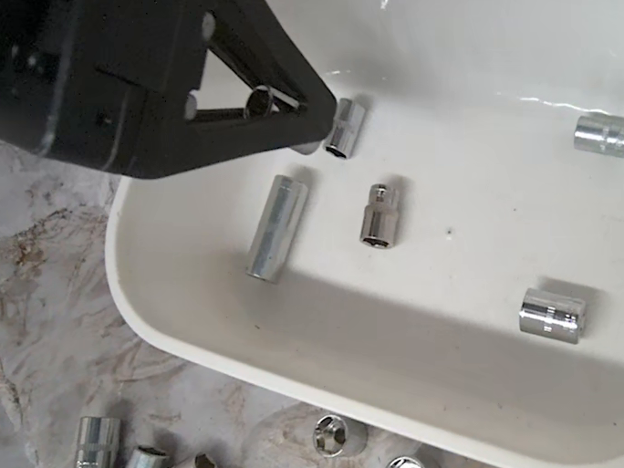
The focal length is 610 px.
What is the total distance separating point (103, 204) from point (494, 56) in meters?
0.23

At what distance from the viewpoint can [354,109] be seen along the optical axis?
313 mm

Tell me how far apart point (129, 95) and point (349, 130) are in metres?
0.17

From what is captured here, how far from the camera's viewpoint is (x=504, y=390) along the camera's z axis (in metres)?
0.24

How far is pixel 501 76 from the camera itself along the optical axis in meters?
0.28

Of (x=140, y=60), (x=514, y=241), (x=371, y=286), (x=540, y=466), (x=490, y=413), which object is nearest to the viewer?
(x=140, y=60)

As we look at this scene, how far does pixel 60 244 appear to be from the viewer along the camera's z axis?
0.39m

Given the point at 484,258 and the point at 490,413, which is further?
the point at 484,258

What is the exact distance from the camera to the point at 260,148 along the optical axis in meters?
0.21

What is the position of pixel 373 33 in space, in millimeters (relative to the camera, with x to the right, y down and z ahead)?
(32, -87, 299)

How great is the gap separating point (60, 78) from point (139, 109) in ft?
0.05

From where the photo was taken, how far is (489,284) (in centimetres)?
26.2

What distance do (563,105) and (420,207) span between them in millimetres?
79

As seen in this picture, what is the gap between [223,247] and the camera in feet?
1.07

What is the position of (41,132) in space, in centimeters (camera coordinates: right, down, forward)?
(-5.4, -1.9, 15.3)

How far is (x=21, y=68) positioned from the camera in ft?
0.53

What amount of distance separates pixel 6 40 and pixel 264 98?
3.07 inches

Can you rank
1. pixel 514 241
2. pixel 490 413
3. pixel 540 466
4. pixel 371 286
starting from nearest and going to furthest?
pixel 540 466
pixel 490 413
pixel 514 241
pixel 371 286

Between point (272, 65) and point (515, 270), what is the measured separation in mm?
127

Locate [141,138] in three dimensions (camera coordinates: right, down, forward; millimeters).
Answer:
(-36, -20, 160)

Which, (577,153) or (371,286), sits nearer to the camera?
(577,153)

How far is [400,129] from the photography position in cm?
30.7

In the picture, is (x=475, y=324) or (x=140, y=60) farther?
(x=475, y=324)
